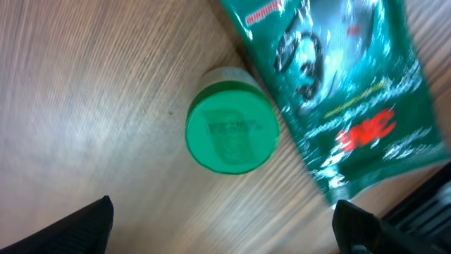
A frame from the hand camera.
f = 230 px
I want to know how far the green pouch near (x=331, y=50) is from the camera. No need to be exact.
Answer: 0.21 meters
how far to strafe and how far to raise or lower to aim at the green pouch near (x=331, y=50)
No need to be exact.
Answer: right by 0.10 meters; up by 0.05 meters
